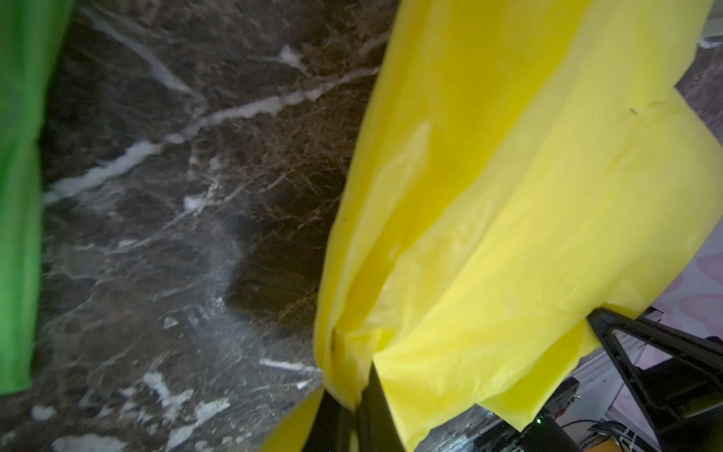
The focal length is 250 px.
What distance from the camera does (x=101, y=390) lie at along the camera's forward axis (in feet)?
0.415

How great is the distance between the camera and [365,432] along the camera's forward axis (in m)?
0.061

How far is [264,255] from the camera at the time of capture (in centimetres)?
13.0

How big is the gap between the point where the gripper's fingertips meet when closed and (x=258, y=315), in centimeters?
7.2

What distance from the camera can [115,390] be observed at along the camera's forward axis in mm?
129

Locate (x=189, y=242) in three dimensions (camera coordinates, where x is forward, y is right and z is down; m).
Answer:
(0.115, -0.074, 0.007)

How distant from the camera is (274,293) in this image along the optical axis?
14.1 centimetres

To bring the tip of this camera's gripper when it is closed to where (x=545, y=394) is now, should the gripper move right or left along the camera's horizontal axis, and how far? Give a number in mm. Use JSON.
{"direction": "right", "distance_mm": 171}

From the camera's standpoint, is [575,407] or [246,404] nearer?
[246,404]

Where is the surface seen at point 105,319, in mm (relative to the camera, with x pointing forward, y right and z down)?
(114, -112, 40)

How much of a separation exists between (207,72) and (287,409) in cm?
19.8

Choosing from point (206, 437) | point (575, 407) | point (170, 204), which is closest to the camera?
point (170, 204)

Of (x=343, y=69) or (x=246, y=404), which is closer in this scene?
(x=343, y=69)

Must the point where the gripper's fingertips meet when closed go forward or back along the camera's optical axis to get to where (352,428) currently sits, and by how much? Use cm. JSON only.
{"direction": "back", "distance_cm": 3.3}

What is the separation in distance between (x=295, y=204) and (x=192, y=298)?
0.067m

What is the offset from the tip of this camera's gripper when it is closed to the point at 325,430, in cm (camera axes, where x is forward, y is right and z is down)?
(-3.5, -0.7, -0.4)

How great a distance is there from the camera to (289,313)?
0.490 feet

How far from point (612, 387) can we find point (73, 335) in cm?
79.9

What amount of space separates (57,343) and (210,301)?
61mm

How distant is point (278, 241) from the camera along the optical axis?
13.0 cm

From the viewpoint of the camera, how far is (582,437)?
0.565m

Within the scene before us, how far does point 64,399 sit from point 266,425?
11.2cm

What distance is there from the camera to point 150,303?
118 mm

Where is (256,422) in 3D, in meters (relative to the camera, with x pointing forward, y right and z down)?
(0.175, -0.068, 0.128)

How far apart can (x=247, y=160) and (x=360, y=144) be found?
0.175ft

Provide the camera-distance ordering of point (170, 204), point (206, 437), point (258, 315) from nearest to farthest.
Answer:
point (170, 204) < point (258, 315) < point (206, 437)
